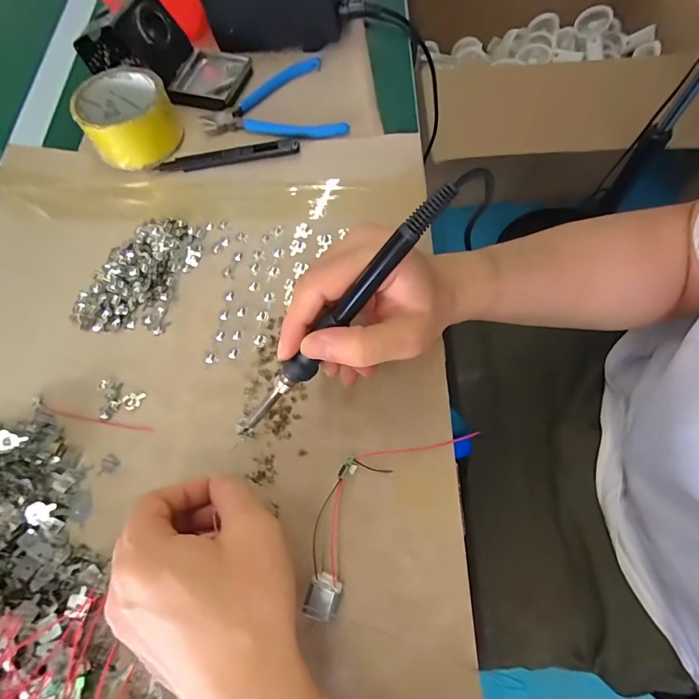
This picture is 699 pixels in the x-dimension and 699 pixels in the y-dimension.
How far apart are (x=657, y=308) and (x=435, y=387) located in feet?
0.689

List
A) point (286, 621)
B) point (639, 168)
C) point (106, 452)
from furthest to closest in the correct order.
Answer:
point (639, 168)
point (106, 452)
point (286, 621)

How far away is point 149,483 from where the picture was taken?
11.48 inches

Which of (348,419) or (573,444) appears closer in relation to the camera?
(348,419)

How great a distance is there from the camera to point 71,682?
0.789 ft

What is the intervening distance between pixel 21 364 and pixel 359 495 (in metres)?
0.290

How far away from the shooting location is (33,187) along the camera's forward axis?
1.291ft

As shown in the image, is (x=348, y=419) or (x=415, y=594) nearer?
(x=415, y=594)

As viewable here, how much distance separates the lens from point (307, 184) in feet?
1.277

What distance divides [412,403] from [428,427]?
0.067ft

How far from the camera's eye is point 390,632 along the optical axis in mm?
251

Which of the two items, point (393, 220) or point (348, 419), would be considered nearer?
point (348, 419)

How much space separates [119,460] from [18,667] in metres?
0.121

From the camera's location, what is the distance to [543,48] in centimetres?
118.5

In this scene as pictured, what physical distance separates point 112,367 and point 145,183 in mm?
190

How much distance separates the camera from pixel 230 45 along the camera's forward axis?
1.544ft

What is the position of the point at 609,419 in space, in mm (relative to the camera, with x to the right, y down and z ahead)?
(258, 69, 411)

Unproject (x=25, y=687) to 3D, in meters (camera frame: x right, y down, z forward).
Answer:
(-0.182, 0.190, 0.233)

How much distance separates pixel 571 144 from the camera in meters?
1.227

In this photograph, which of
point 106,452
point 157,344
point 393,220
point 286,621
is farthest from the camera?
point 393,220

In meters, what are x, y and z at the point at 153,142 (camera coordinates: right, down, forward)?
(-0.188, -0.199, 0.397)

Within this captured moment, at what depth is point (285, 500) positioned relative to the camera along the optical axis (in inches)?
11.14

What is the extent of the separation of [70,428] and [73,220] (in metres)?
0.201
